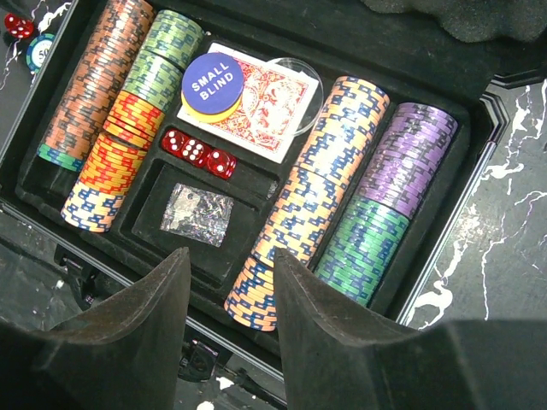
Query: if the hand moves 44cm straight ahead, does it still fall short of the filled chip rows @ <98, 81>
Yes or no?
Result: no
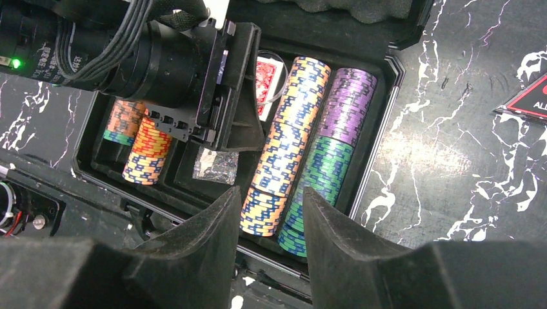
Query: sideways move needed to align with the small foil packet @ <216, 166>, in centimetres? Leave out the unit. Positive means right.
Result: -6.3
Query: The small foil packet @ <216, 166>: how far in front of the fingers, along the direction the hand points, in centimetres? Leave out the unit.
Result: 11.9
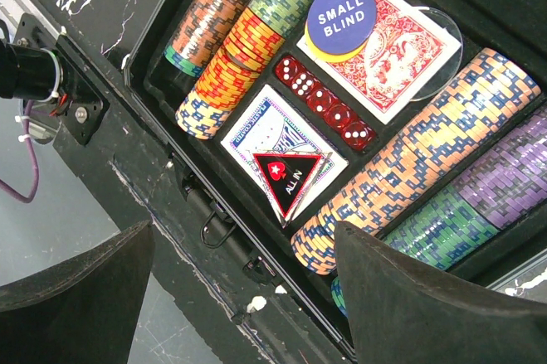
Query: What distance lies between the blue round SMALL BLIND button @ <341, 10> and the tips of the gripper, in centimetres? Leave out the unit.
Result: 17.8
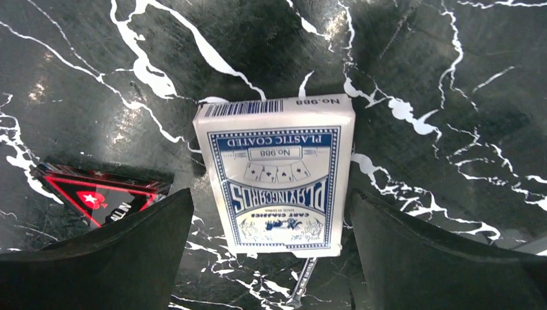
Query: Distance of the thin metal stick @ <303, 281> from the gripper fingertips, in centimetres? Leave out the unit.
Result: 11.2
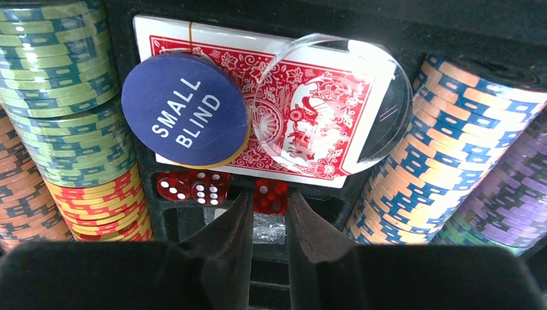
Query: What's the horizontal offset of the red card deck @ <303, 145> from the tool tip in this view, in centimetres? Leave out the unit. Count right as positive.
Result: 1.4
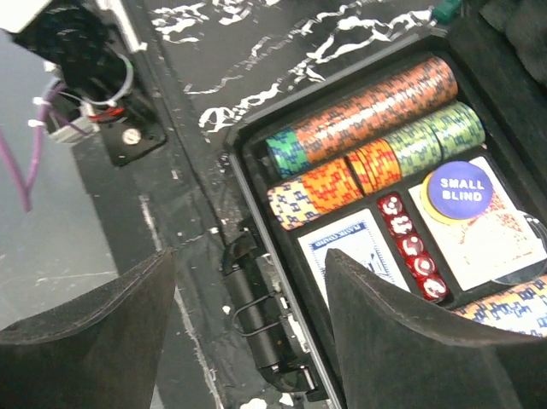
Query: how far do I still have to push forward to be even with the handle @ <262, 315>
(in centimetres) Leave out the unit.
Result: 5.6
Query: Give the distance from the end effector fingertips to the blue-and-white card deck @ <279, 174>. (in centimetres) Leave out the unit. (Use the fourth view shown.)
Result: 2.4
